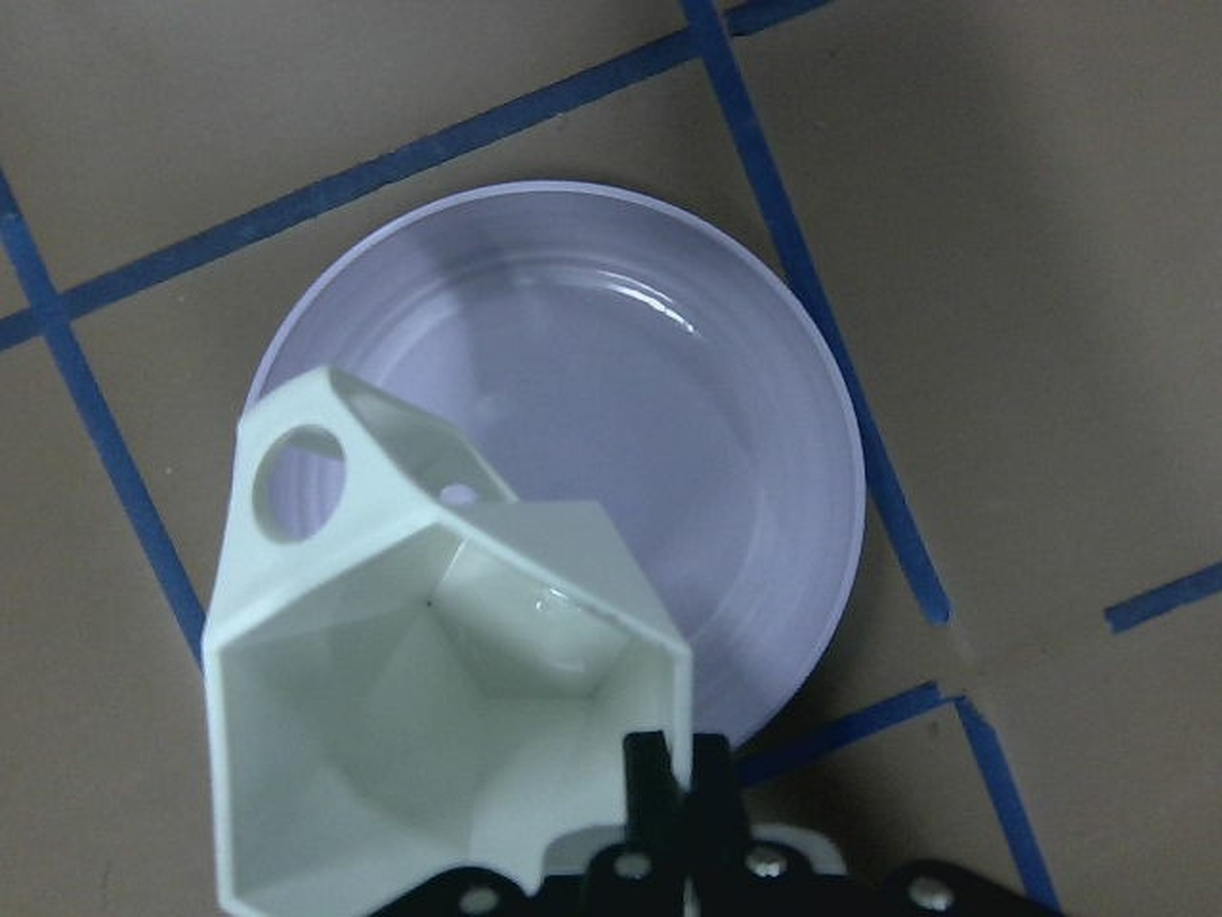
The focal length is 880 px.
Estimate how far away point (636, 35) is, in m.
0.291
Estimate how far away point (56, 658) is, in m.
0.308
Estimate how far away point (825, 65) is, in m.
0.294
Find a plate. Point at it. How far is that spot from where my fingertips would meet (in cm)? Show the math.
Where the fingertips would meet: at (684, 778), depth ≈ 16.0 cm
Plate: at (621, 358), depth ≈ 29.8 cm
Forward = object depth − fingertip depth = 29.8 − 16.0 = 13.8 cm
Right of the fingertips ≈ -1.1 cm
Down from the fingertips ≈ -9.2 cm
Straight-line distance = √(forward² + right² + down²) = √(13.8² + (-1.1)² + (-9.2)²) = 16.6 cm
